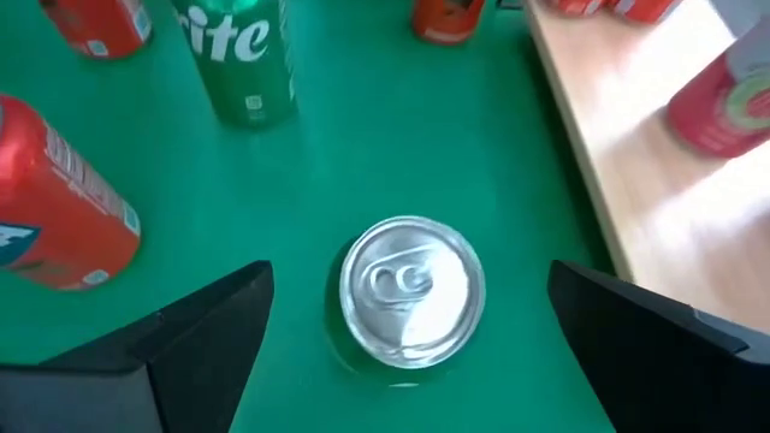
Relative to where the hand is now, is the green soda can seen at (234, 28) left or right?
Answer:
Left, that's it.
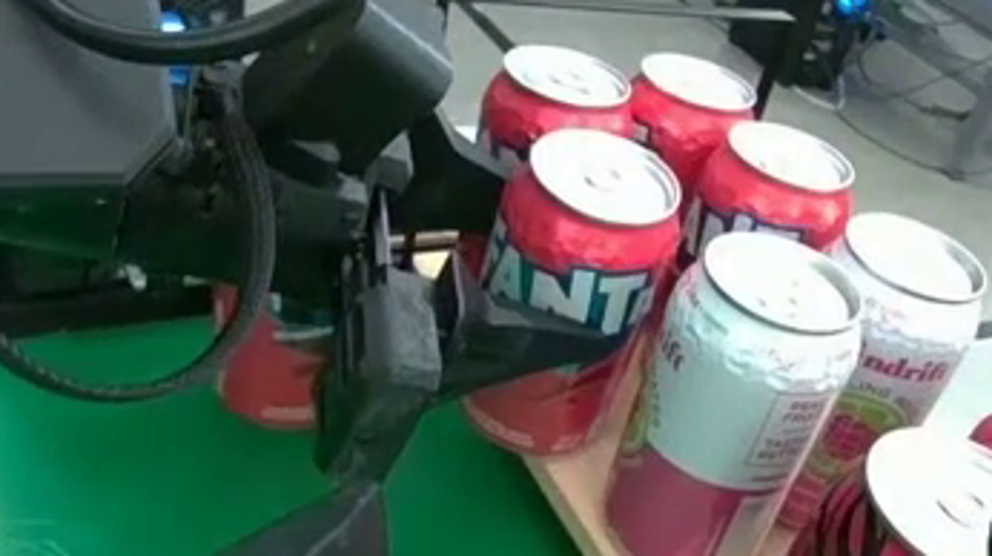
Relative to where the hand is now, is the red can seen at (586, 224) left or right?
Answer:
Left, that's it.
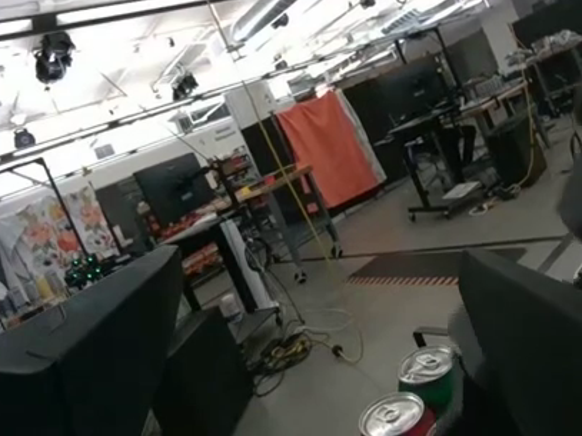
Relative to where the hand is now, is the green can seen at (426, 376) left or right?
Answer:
Right, that's it.
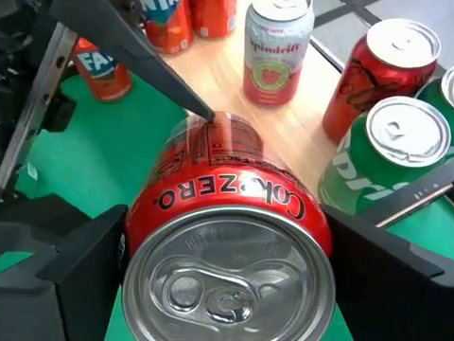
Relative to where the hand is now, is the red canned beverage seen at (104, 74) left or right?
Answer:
Left, that's it.
